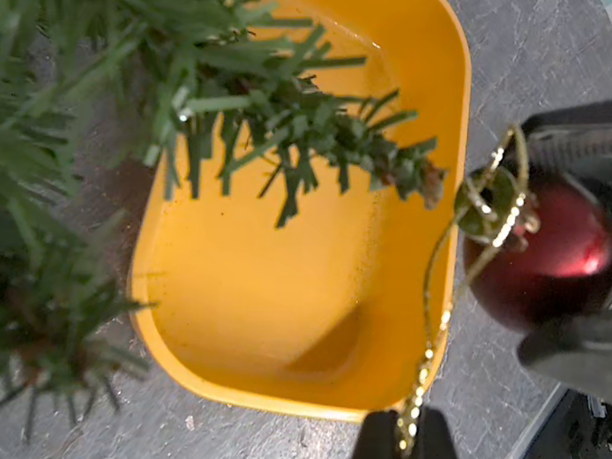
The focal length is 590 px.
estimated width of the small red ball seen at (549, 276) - 1.9 cm
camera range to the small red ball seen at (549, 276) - 10.0 cm
